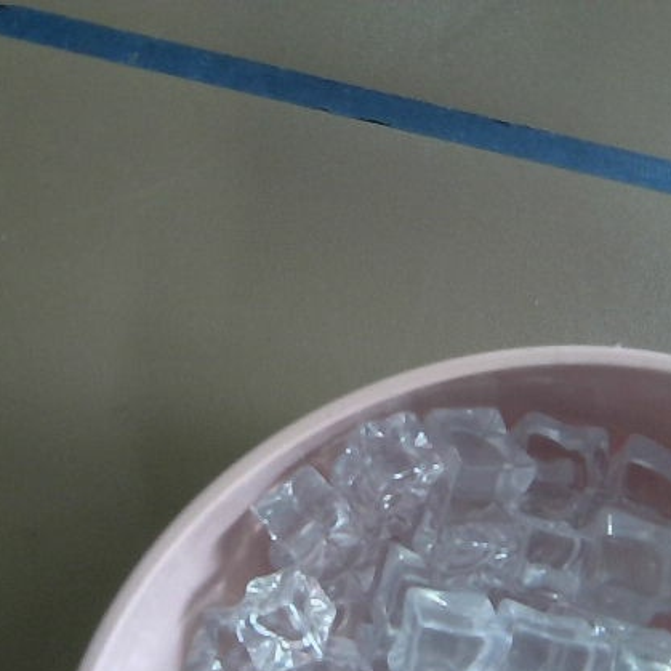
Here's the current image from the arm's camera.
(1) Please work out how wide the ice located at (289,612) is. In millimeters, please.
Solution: 24 mm
